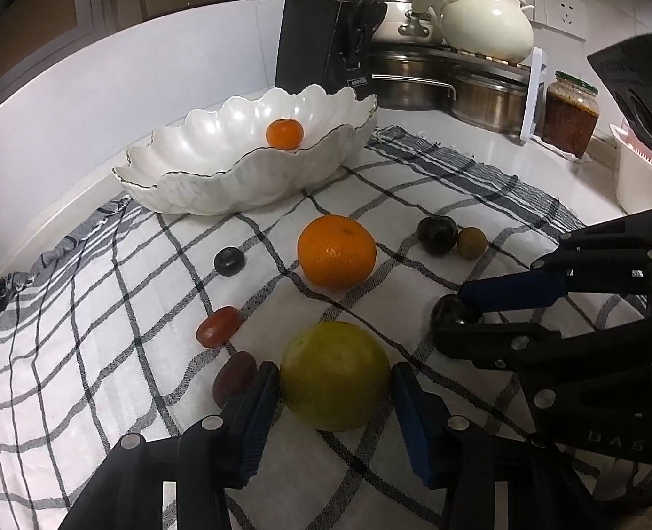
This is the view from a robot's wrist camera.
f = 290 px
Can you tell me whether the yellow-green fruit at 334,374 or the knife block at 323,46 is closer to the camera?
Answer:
the yellow-green fruit
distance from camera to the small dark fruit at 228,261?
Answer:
19.2 centimeters
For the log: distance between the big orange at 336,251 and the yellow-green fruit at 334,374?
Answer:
7.5 centimeters
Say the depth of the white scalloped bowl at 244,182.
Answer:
19.2 centimeters
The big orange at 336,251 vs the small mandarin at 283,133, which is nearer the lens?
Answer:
the big orange
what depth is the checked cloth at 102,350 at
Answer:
15.9 centimeters
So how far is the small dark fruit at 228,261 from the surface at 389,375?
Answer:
13.4 centimeters
